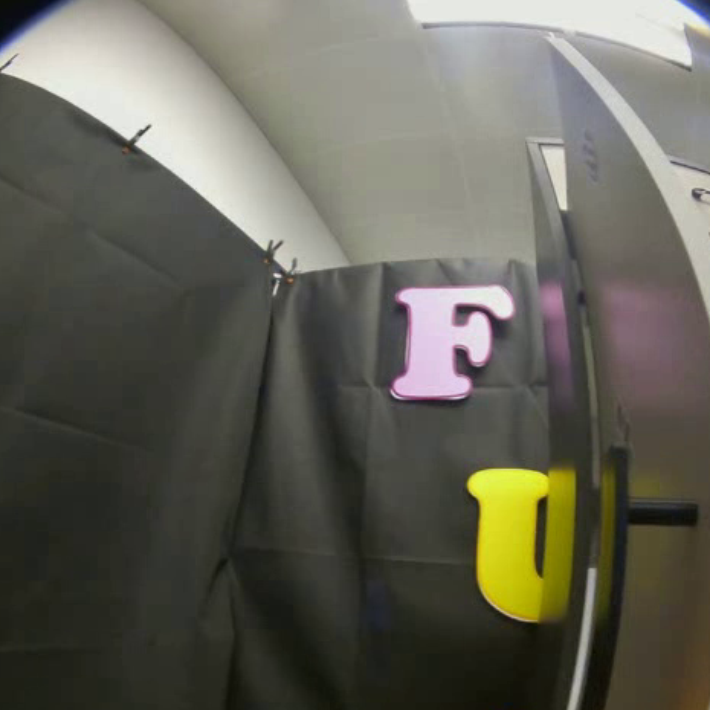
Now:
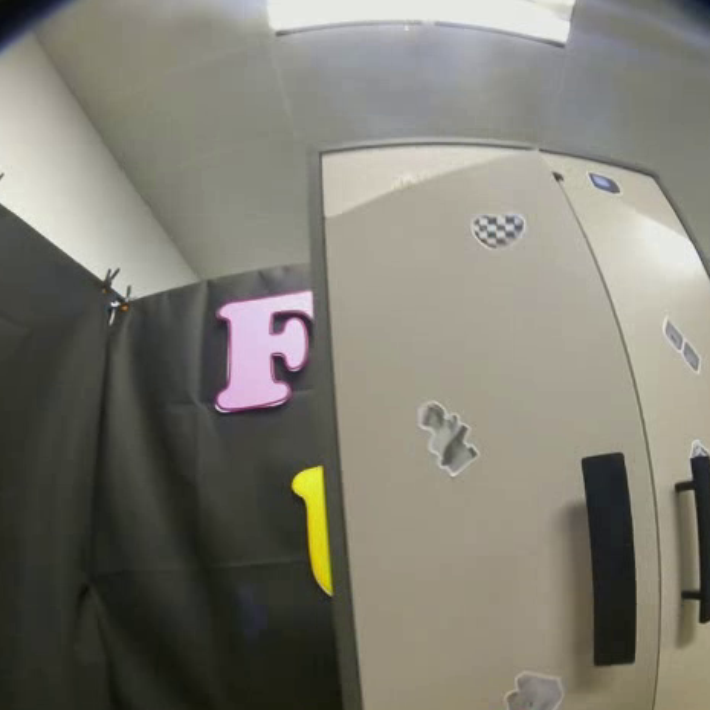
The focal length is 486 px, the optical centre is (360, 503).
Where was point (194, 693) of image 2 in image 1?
[324, 685]
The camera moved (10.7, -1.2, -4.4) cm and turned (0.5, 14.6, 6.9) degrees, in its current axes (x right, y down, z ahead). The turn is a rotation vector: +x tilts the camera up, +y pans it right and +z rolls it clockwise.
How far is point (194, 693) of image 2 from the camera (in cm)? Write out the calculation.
In image 1: (324, 685)
Lens distortion: too large to triangulate
Depth by eye ≈ 106.3 cm
